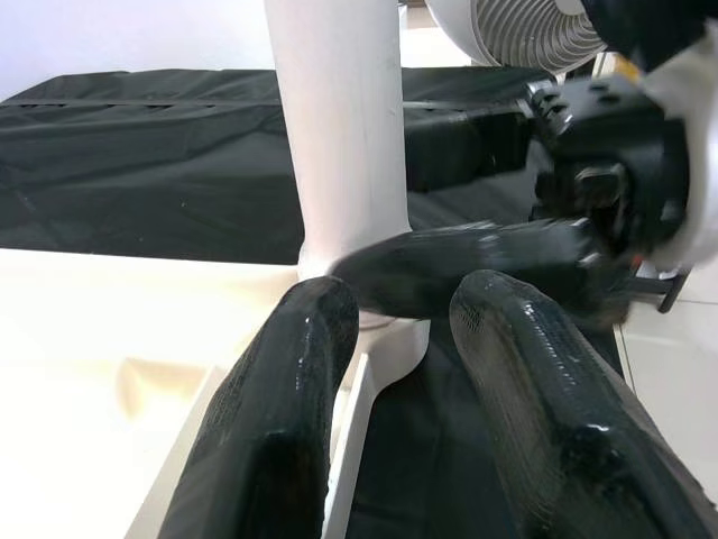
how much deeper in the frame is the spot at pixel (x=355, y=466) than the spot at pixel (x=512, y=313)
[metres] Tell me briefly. Approximately 0.079 m.
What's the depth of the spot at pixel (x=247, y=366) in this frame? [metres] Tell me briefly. Estimated at 0.067 m.
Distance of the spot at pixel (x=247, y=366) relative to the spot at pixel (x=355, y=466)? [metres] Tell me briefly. It comes to 0.101 m.
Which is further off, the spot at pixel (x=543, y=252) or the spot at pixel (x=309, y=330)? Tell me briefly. The spot at pixel (x=543, y=252) is the more distant one.
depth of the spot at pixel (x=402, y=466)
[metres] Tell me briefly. 0.158 m.
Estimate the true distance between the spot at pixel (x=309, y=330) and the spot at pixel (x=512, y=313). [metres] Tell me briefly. It's about 0.033 m.
